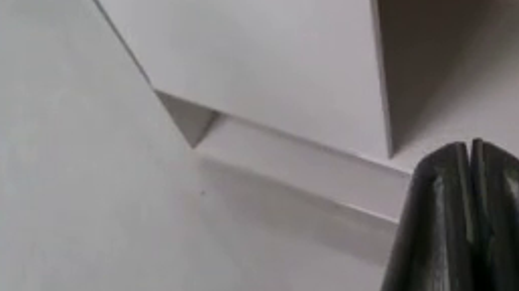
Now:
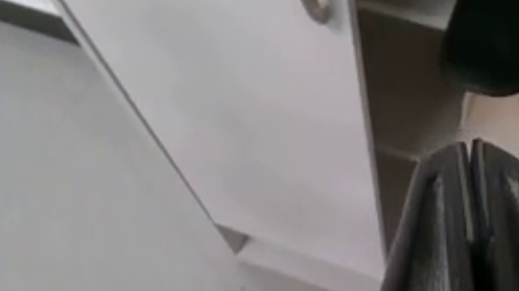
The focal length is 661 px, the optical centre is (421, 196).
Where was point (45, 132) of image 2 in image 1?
out of view
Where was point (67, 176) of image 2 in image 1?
out of view
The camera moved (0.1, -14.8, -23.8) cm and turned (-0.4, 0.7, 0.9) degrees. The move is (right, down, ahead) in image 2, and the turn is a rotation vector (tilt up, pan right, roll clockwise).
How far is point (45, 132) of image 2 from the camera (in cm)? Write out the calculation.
Same point in image 1: out of view, so can't triangulate
Depth ≈ 117.9 cm
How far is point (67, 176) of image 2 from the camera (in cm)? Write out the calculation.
Same point in image 1: out of view, so can't triangulate
Depth ≈ 115.1 cm
